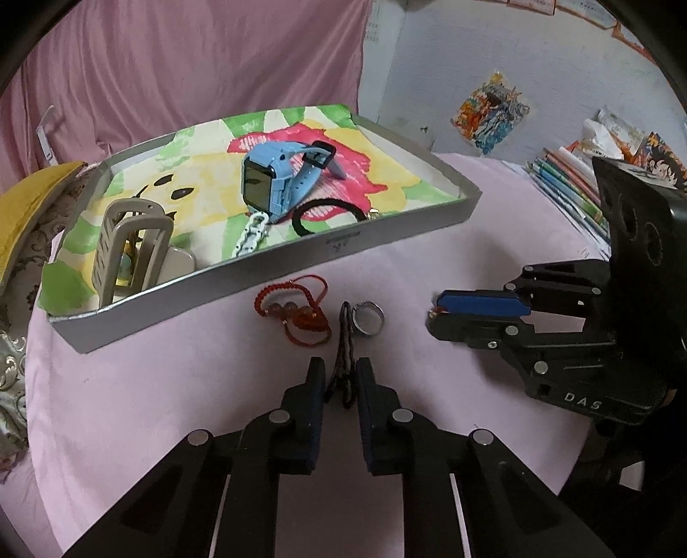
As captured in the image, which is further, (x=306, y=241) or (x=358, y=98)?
(x=358, y=98)

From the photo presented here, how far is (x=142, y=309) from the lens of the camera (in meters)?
0.106

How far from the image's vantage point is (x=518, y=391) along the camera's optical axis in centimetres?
13.5

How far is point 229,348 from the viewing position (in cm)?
12.6

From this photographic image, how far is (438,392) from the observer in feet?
0.423

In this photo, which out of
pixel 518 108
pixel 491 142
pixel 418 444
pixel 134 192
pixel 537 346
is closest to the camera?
pixel 418 444

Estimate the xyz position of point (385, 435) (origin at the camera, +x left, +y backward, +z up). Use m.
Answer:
(-0.014, -0.074, -0.042)

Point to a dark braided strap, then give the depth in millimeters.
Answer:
(346, 339), 137 millimeters

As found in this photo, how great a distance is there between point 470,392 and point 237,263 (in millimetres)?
143

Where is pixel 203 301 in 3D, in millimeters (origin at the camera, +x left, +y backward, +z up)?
(75, -132, -1)

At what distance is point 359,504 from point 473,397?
86mm

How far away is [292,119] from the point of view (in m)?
0.286

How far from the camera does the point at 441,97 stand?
0.897 metres

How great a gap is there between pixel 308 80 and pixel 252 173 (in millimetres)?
1223

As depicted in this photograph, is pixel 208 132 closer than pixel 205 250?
No

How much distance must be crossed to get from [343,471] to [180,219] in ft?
0.659

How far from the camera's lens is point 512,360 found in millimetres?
105

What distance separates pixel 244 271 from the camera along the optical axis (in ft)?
0.421
